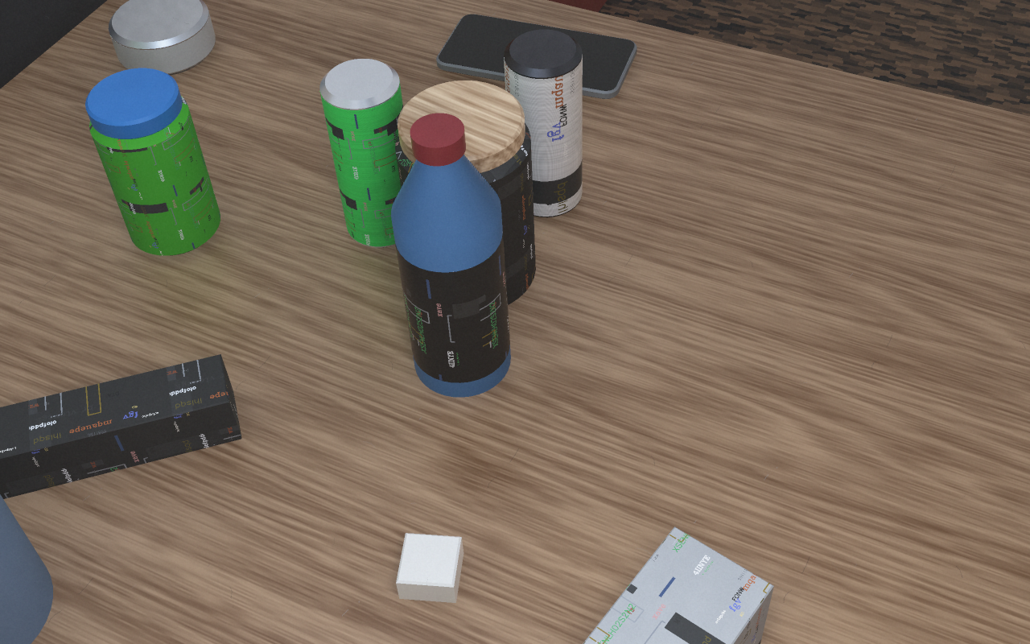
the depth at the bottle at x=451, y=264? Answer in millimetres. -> It's about 701 mm away.
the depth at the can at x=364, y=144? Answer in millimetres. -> It's about 811 mm away.
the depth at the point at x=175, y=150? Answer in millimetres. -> It's about 826 mm away.
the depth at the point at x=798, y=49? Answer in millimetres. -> It's about 2176 mm away.
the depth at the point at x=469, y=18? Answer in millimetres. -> It's about 1062 mm away.
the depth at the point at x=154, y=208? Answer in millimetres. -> It's about 849 mm away.
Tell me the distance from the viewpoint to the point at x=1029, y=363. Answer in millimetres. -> It's about 792 mm away.
